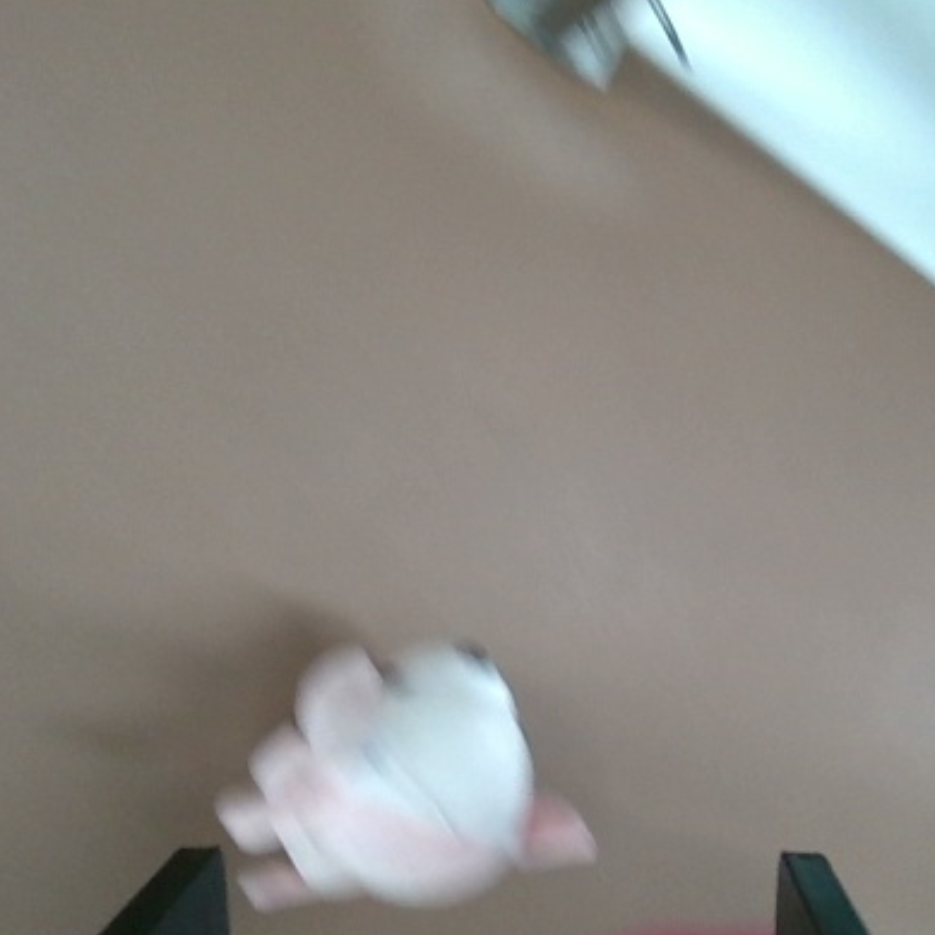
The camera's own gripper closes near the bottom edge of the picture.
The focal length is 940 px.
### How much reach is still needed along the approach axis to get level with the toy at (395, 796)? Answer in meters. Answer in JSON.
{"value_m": 0.206}

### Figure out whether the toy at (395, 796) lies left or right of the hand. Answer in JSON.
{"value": "left"}

